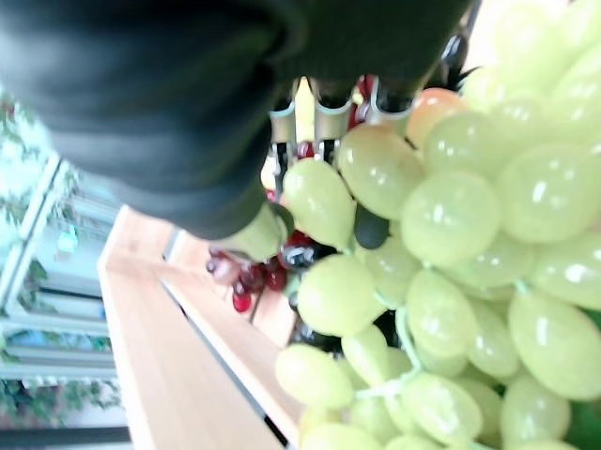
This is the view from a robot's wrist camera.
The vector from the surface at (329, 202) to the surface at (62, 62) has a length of 88 millimeters.
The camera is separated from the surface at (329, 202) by 113 millimeters.
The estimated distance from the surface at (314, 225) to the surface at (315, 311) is 34 millimeters.
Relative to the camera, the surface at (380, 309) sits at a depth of 122 millimeters.
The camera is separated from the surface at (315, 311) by 118 millimeters.
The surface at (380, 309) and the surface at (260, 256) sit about 56 millimeters from each other.
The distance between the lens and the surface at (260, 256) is 105 millimeters.
